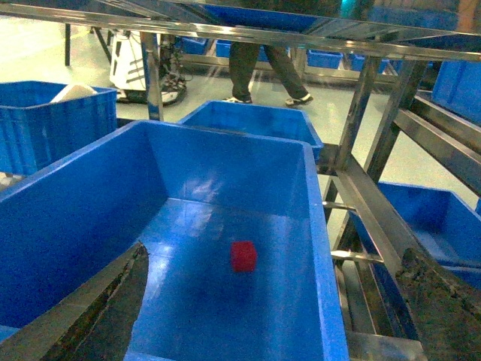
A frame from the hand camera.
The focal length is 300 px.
breadth of the red magnetic block at (x=243, y=252):
0.041 m
depth at the red magnetic block at (x=243, y=252):
0.487 m
real distance the red magnetic block at (x=243, y=252) to the large deep blue crate at (x=239, y=118):
0.626 m
measured depth of the large deep blue crate at (x=239, y=118):
1.014 m
